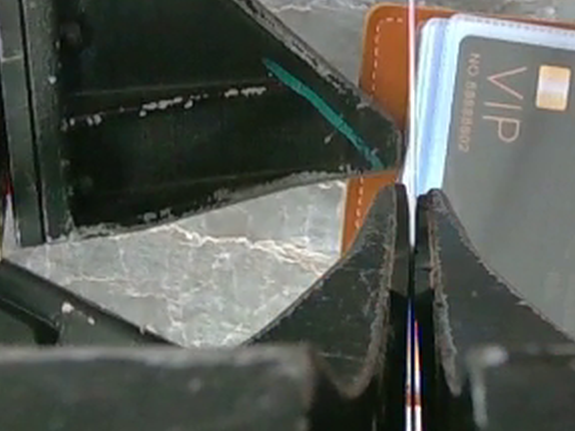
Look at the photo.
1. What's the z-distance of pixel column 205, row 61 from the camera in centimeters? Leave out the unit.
16.8
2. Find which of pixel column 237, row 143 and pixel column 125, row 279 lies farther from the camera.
pixel column 125, row 279
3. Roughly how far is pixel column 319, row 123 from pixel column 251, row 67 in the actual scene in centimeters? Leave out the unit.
2.1
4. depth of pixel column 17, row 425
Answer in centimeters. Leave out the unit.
3.6
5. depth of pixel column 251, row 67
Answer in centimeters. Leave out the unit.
17.2
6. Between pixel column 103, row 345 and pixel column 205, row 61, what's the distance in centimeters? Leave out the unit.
15.8
